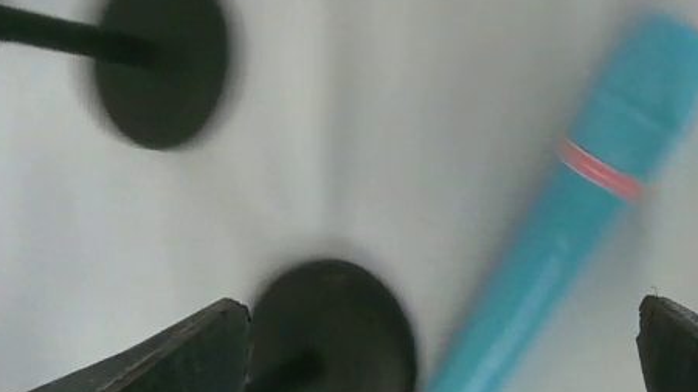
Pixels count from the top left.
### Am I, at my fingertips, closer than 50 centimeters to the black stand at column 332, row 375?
yes

